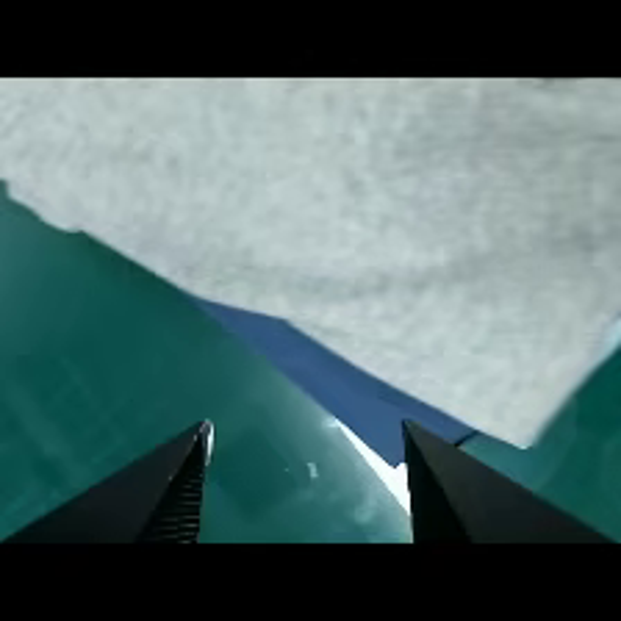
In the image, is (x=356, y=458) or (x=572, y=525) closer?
(x=572, y=525)

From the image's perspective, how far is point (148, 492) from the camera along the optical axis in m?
0.125

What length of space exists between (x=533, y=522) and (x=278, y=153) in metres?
0.203

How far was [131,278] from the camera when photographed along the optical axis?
11.16 inches

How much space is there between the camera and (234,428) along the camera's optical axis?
0.282 m

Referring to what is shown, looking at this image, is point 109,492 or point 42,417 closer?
point 109,492

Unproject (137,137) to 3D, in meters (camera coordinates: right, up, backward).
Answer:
(-0.057, 0.090, -0.274)

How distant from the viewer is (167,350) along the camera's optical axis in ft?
0.926

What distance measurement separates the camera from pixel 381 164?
271 millimetres

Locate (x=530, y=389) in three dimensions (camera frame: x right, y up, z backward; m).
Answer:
(0.114, -0.019, -0.276)

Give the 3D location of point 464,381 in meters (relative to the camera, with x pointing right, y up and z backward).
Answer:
(0.084, -0.016, -0.275)

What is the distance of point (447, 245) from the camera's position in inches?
10.71

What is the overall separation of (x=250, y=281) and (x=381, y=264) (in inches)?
2.23

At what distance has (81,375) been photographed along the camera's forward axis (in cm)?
28.3

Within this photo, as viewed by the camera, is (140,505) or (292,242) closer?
(140,505)

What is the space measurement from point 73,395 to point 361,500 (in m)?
0.137

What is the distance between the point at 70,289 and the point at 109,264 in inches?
0.81

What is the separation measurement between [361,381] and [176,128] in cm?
13.7

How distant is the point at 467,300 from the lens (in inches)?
10.71

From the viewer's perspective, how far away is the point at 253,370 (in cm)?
28.2

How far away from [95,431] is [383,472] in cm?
13.0
